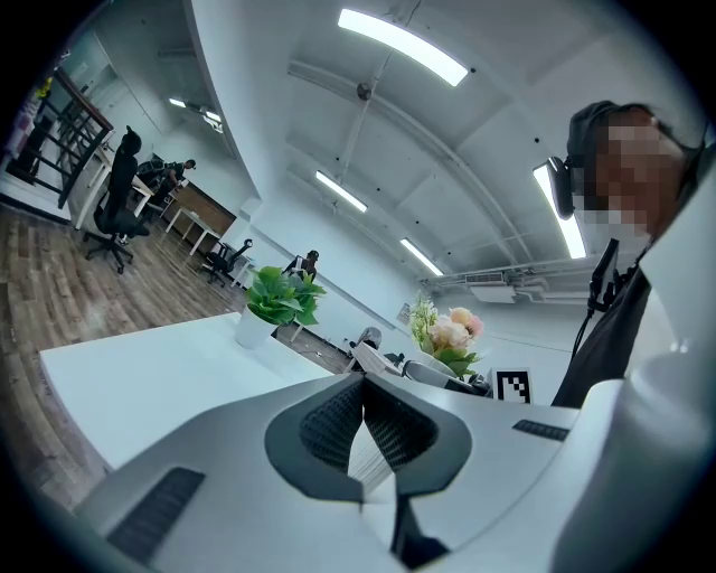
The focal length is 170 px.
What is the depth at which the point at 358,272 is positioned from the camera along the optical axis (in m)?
4.44

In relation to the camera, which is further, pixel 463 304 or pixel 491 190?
pixel 463 304

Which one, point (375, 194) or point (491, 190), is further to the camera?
point (375, 194)

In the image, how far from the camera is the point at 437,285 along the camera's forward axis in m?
4.54

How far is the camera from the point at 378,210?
3.62m

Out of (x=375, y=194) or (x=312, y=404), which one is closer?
(x=312, y=404)

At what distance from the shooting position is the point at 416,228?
3686mm

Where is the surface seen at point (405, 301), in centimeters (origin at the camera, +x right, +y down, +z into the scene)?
(132.8, 42.5, 474.7)

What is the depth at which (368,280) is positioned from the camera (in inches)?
177.25

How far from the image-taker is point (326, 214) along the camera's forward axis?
4286 mm

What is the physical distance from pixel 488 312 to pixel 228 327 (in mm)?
4373

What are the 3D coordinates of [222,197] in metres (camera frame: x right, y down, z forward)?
(-3.596, -2.348, 3.405)

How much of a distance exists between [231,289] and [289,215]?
7.654ft

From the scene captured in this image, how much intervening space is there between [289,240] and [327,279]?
140.8 cm

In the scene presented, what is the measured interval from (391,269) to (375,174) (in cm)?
248.5

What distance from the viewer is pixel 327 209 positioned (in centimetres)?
429.4

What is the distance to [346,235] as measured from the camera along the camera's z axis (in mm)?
4396
